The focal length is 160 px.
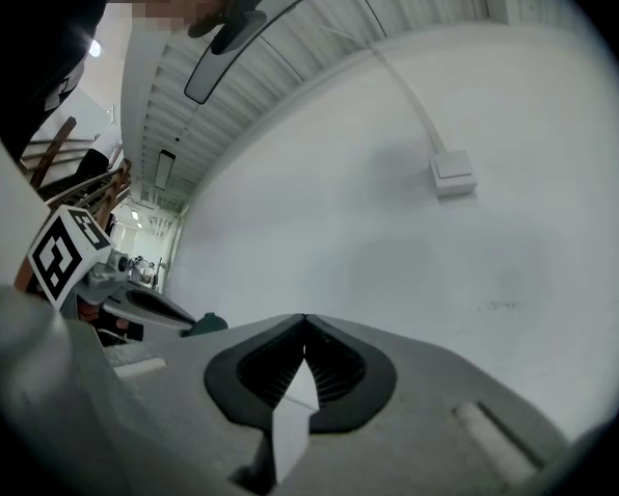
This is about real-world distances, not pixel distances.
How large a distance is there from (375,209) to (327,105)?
61.0 centimetres

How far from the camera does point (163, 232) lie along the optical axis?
12.799 ft

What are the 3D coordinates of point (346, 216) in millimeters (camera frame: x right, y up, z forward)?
(96, 81, 396)

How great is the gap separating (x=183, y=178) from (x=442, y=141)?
3310mm

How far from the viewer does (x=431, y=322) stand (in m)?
0.234

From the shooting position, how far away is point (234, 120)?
3.985 feet

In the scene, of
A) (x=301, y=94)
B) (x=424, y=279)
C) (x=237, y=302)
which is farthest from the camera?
(x=301, y=94)

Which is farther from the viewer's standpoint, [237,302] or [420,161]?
[237,302]

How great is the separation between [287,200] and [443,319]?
1.856ft

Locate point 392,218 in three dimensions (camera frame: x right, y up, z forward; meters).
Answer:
(0.184, 0.063, 0.323)

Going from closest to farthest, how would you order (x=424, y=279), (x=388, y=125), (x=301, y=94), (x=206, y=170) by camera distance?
1. (x=424, y=279)
2. (x=388, y=125)
3. (x=301, y=94)
4. (x=206, y=170)

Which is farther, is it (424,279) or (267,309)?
(267,309)

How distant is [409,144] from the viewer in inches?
12.53

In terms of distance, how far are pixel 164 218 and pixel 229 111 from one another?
411.4 centimetres

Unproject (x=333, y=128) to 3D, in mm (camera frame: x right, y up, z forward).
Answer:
(94, 454, 503)

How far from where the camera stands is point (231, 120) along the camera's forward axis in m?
1.208

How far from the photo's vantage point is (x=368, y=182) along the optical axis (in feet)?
1.232

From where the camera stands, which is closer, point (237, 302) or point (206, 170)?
point (237, 302)

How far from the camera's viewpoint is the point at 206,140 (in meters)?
1.444

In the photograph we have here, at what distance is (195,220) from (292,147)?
151.2cm

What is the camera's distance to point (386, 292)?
0.300 m

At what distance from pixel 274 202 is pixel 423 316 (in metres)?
0.597

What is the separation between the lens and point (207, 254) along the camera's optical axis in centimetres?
99.3
